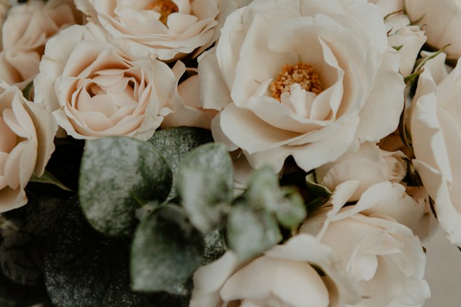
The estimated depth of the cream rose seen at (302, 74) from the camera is 35 centimeters.
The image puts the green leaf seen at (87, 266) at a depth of 36 centimeters.
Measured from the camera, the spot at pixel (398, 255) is 34 centimeters away.
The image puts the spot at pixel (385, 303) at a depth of 34 centimeters.
